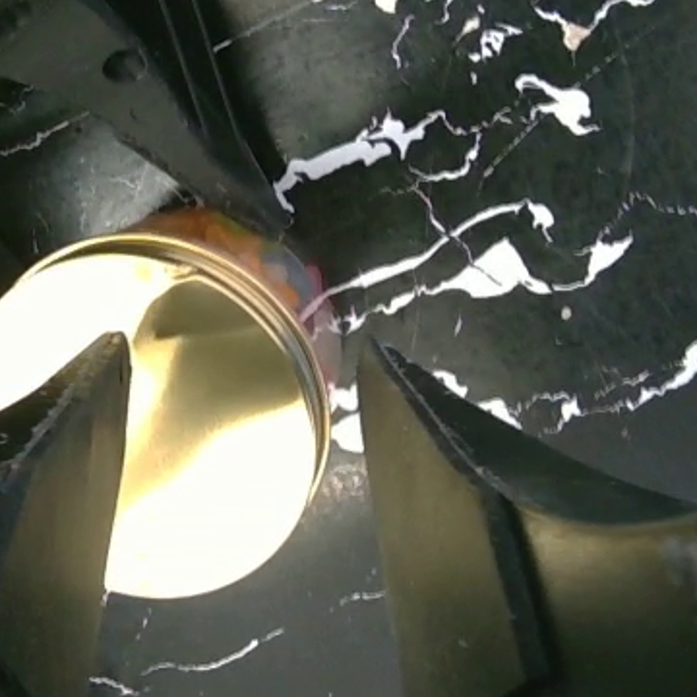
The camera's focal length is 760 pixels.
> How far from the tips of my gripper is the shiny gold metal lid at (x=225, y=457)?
Roughly 2.7 cm
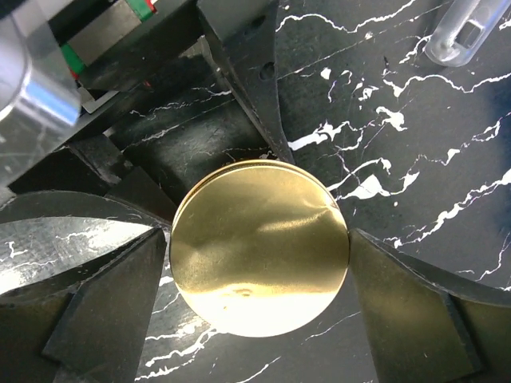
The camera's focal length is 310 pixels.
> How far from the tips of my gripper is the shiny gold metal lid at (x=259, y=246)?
Roughly 1.3 cm
